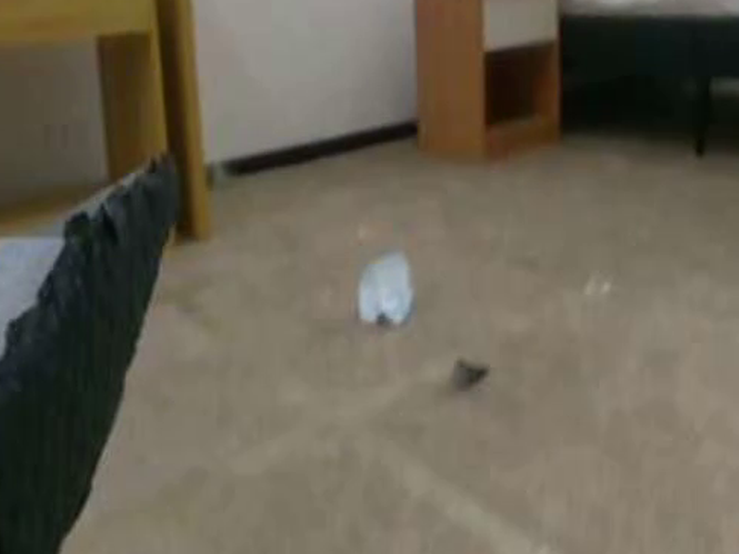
Pixel [641, 507] sits 81.7 centimeters from the camera.
The nearer to the camera, of pixel [190, 377] and pixel [551, 237], is pixel [190, 377].
Comparing how far pixel [563, 542] and pixel [251, 61] are from the camera, the nearer is pixel [563, 542].
